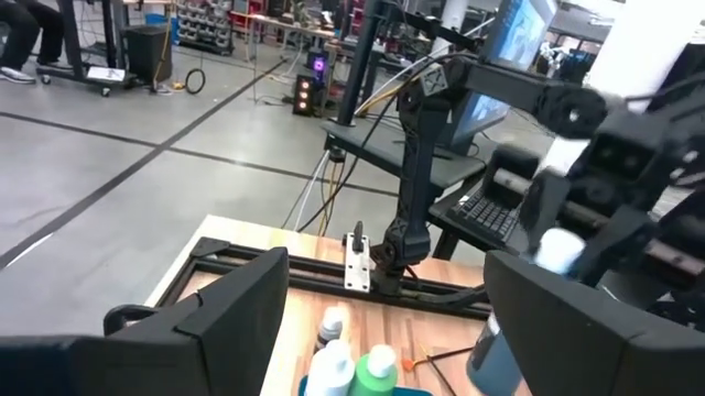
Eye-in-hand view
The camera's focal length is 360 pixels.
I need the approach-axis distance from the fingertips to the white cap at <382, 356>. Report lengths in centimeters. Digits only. 21.5
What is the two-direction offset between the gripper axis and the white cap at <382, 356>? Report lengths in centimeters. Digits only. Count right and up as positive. (1.9, -24.1)
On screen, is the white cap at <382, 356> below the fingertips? yes
